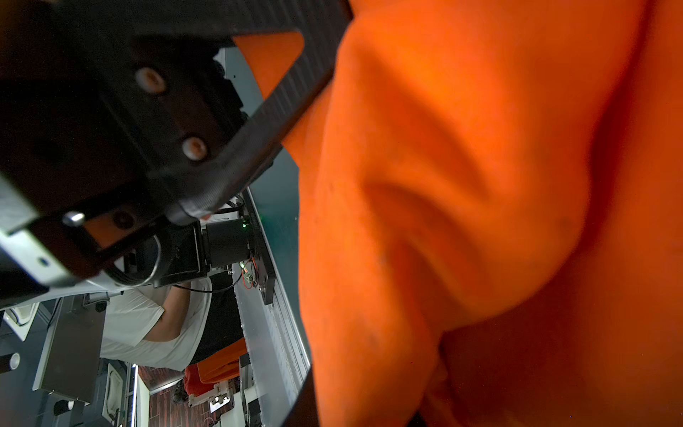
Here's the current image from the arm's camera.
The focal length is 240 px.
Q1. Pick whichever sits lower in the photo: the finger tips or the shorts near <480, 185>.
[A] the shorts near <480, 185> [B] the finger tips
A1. B

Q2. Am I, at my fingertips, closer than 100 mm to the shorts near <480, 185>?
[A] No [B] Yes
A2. B

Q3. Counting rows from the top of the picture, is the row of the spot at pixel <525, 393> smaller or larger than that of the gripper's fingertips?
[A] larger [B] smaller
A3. A

